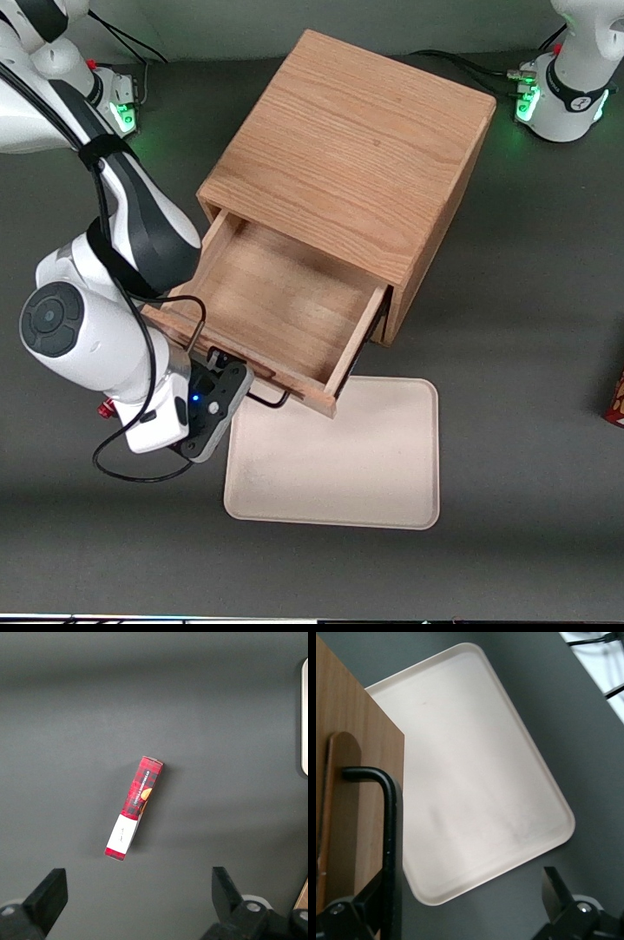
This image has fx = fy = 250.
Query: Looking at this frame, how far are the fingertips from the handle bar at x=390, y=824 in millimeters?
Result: 57 millimetres
